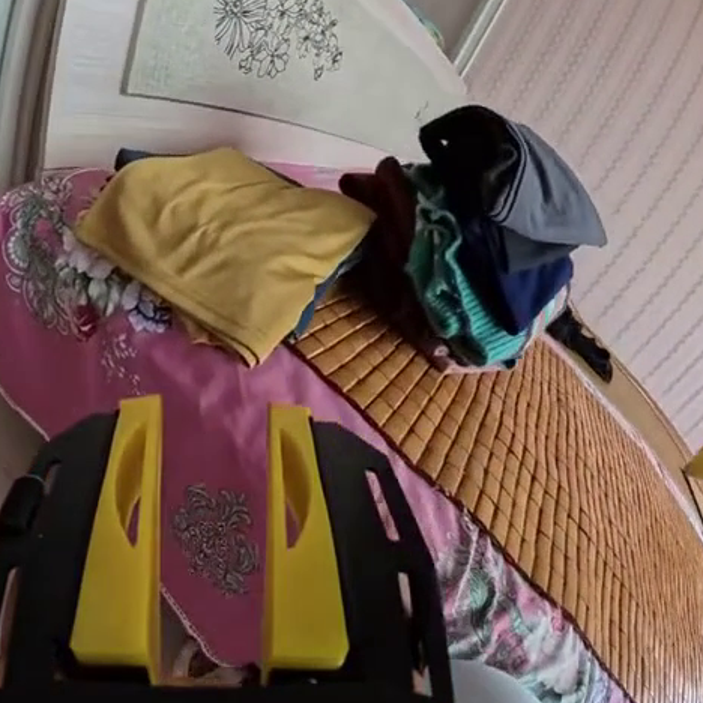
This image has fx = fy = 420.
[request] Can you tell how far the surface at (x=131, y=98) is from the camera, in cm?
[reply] 53.7 centimeters
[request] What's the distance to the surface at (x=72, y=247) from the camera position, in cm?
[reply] 38.2 centimeters
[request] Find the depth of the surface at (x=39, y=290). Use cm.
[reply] 40.9 centimeters
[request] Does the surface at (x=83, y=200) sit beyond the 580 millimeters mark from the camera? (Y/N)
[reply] N
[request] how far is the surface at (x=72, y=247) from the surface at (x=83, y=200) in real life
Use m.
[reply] 0.080 meters
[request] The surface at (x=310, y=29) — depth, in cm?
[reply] 75.6 centimeters
